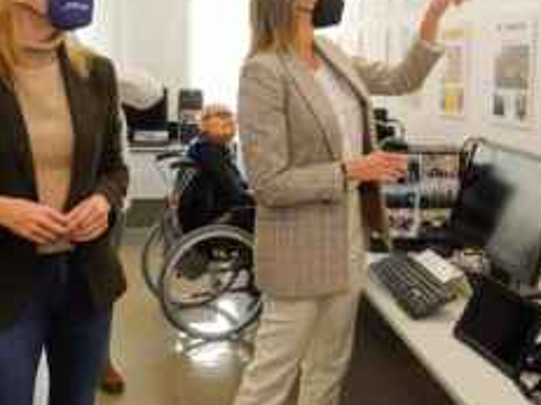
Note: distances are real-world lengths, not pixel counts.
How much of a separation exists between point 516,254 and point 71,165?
44.7 inches

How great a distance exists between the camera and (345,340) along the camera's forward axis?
1826 mm

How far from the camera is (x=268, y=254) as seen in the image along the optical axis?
1660mm

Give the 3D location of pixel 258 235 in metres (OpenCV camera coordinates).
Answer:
(-0.03, 0.08, 1.69)

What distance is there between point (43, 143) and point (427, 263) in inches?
47.3

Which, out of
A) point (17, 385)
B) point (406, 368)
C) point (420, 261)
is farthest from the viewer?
point (406, 368)

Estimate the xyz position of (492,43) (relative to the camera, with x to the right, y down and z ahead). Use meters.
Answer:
(0.82, -0.59, 2.45)

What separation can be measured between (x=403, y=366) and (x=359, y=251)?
147 cm

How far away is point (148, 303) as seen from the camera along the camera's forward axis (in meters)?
3.83

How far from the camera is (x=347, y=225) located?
1.69 m

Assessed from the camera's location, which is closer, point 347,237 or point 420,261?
point 347,237

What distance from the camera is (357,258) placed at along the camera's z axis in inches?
69.1

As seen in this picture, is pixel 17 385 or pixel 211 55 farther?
pixel 211 55

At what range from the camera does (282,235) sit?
64.5 inches

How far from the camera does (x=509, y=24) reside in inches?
91.0

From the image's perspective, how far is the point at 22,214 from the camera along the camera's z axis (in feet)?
4.25

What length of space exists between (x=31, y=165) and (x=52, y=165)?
51 millimetres

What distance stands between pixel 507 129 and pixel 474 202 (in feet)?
1.47

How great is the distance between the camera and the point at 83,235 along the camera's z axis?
1384 millimetres

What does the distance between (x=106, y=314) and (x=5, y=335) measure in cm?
23

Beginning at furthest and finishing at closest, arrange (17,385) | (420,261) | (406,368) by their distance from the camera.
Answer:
(406,368) > (420,261) > (17,385)

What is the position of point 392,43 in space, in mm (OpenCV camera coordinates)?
(662, -866, 3610)
